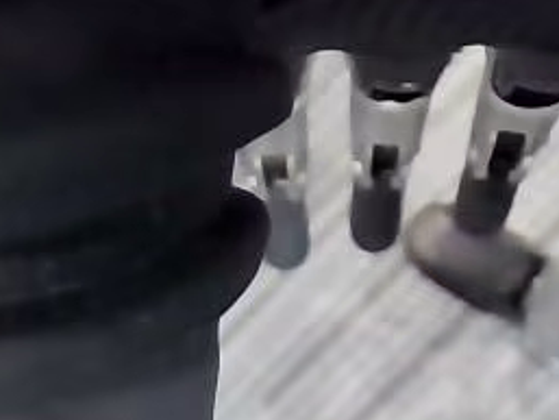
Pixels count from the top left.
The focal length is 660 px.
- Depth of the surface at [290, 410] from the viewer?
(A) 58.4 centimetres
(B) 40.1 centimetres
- A
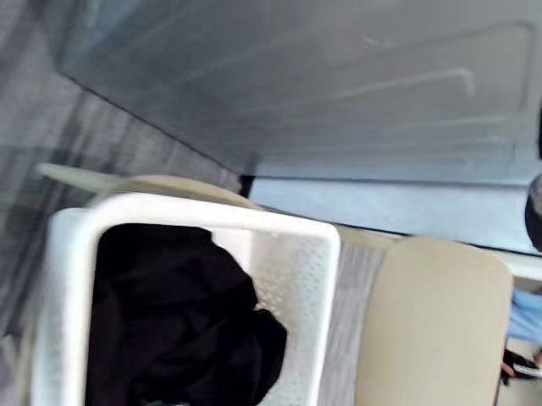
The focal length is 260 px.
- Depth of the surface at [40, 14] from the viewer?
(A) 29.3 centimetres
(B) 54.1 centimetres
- B
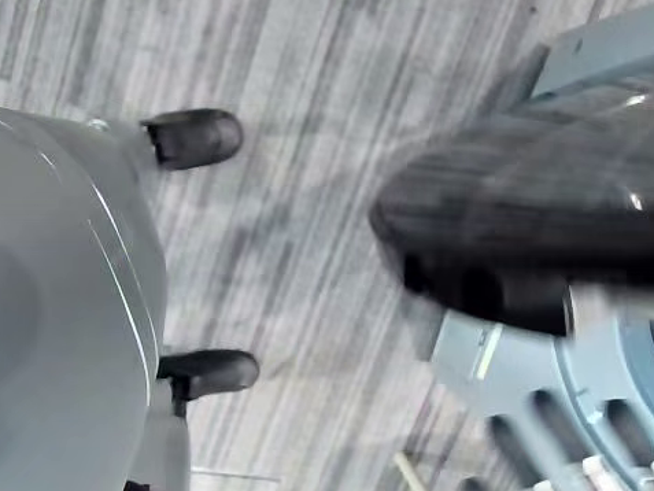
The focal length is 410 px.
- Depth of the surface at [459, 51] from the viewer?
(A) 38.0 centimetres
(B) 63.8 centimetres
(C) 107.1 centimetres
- B
